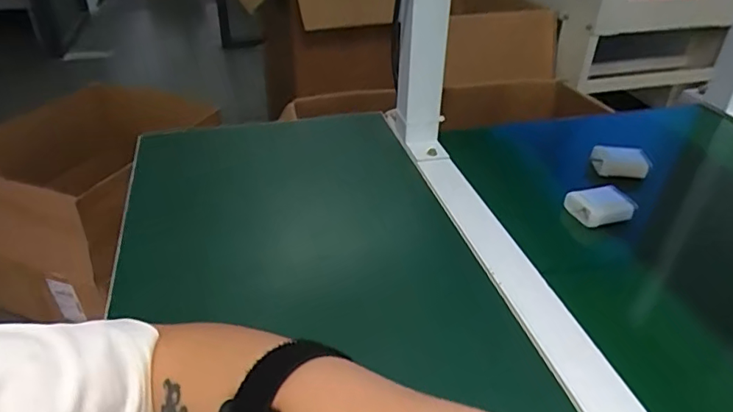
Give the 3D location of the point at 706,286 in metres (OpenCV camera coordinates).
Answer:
(1.033, 0.245, 1.625)

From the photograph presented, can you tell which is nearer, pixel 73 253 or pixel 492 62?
pixel 73 253

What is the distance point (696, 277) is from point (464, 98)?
1.009 metres

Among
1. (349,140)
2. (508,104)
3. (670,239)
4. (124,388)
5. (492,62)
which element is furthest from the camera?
(492,62)

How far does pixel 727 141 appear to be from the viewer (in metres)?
0.758

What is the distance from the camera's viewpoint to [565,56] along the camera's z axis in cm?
188.0

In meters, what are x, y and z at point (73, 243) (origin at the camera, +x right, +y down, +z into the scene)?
(-0.616, 0.078, 1.124)

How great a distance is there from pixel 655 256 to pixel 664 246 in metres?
0.023

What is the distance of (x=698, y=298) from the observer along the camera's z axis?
165.5 cm

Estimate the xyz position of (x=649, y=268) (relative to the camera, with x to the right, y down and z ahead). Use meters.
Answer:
(0.474, 0.106, 0.897)

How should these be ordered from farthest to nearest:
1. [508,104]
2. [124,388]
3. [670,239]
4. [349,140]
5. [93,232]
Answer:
[508,104] → [93,232] → [670,239] → [349,140] → [124,388]

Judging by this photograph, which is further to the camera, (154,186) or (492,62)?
(492,62)

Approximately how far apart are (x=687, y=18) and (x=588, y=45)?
33.2 centimetres

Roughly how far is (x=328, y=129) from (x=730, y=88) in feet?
1.749

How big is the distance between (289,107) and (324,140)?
1.525 feet

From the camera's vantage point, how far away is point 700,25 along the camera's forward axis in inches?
66.88

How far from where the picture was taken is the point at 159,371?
0.259 meters

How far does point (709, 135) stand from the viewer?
74.8 cm

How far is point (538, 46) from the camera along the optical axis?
1.762 m

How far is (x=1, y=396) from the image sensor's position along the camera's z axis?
201 millimetres

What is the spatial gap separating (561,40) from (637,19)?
25.1 cm

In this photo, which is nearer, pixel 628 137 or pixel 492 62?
pixel 628 137

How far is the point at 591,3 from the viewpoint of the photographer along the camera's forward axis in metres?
1.750
